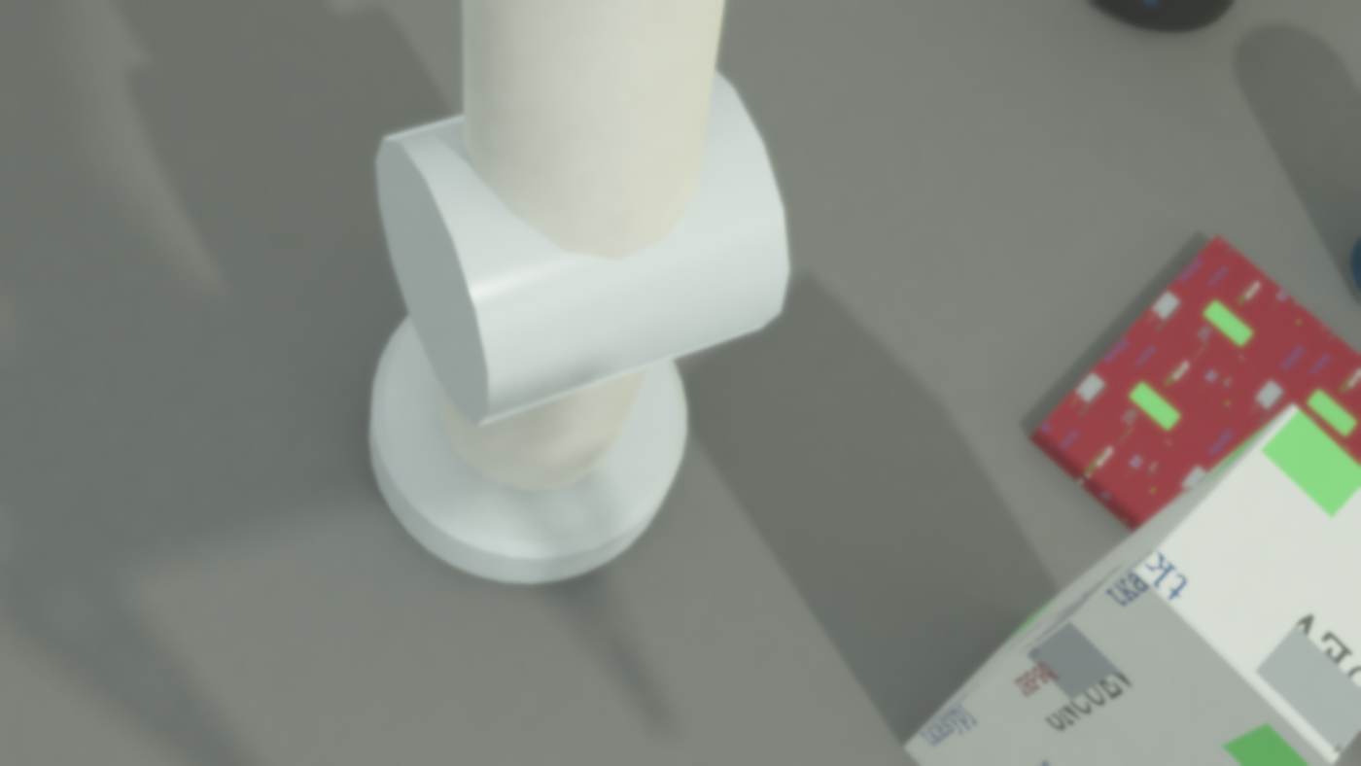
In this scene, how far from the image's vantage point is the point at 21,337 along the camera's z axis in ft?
2.081

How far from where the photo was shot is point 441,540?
61.0cm

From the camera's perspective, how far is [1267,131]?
0.778 meters

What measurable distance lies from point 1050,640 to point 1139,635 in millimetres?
41

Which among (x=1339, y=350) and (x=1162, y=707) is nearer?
(x=1162, y=707)

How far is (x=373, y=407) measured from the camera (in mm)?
614

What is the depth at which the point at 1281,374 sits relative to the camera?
0.715 m

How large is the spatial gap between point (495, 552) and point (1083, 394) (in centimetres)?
24.4

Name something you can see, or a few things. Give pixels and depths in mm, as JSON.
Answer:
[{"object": "box", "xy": [1191, 632], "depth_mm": 451}]

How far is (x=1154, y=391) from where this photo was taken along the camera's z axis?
2.298ft

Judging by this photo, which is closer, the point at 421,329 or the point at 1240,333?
the point at 421,329

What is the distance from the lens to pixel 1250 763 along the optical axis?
469 millimetres

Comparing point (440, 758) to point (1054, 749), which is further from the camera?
point (440, 758)

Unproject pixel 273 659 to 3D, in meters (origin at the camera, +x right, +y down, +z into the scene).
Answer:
(-0.138, 0.094, 0.604)

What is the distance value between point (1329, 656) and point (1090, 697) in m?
0.078

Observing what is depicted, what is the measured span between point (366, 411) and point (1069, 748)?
10.82 inches

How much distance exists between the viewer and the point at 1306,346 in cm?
72.3

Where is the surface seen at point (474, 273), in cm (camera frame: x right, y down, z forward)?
(-5.3, -2.8, 46.1)
